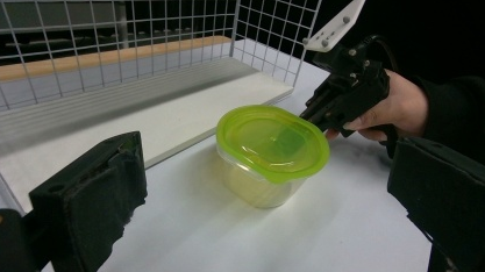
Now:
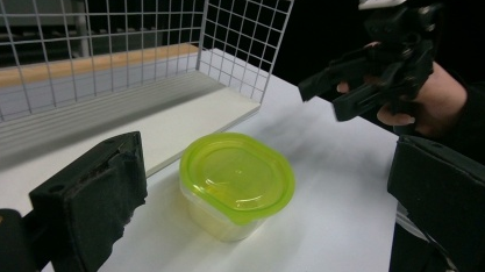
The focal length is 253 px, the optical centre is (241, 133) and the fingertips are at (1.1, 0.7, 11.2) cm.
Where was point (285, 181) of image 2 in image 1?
[319, 149]
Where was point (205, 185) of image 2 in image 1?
[241, 149]
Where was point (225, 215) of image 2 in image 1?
[261, 175]
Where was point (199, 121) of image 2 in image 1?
[233, 101]
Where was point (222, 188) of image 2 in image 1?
[258, 153]
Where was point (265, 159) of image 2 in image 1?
[298, 129]
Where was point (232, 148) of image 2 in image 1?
[265, 119]
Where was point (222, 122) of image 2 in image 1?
[256, 103]
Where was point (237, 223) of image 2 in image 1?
[274, 182]
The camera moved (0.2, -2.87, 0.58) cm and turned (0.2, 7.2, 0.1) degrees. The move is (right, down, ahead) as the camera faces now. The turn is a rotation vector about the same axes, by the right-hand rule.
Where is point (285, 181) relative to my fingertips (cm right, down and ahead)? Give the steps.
Same point in image 1: (319, 149)
Lens distortion: small
With the camera's turn undone = (319, 149) rotated by (-0.2, -7.2, -0.1) degrees = (285, 149)
Parallax in y = 149 − 181 = -32 px
Pixels from centre = 149 − 133 = 16 px
Depth = (focal length × move down − pixels from centre × move ahead) ÷ parallax = (253 × (-2.87) − 16 × 0.58) ÷ (-32) = (-726.11 − 9.28) ÷ (-32) = -735.39 ÷ (-32) = 23.0 cm
Right of the camera = (x − centre x) × depth ÷ focal length = (285 − 241) × 23.0 ÷ 253 = 4.0 cm
Down from the camera = (y − centre y) × depth ÷ focal length = (181 − 133) × 23.0 ÷ 253 = 4.4 cm
Offset = (right, down, depth) − fingertips = (4.0, 4.4, 23.0) − (1.1, 0.7, 11.2) = (2.9, 3.7, 11.8) cm
Between the fingers? no
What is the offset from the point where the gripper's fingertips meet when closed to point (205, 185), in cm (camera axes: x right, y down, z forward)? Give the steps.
Same point in image 1: (241, 149)
Lens distortion: small
With the camera's turn undone = (241, 149) rotated by (-0.2, -7.2, -0.1) degrees = (209, 150)
Parallax in y = 150 − 185 = -35 px
Pixels from centre = 150 − 133 = 17 px
Depth = (focal length × move down − pixels from centre × move ahead) ÷ parallax = (253 × (-2.87) − 17 × 0.58) ÷ (-35) = (-726.11 − 9.86) ÷ (-35) = -735.97 ÷ (-35) = 21.0 cm
Right of the camera = (x − centre x) × depth ÷ focal length = (205 − 241) × 21.0 ÷ 253 = -3.0 cm
Down from the camera = (y − centre y) × depth ÷ focal length = (185 − 133) × 21.0 ÷ 253 = 4.3 cm
Offset = (right, down, depth) − fingertips = (-3.0, 4.3, 21.0) − (1.1, 0.7, 11.2) = (-4.1, 3.6, 9.8) cm
Between the fingers? no
